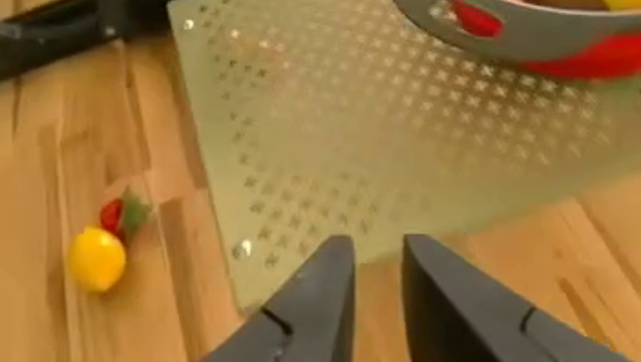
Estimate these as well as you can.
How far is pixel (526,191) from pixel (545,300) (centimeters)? 15.4 centimeters
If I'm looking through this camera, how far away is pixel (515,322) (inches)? 2.8 inches
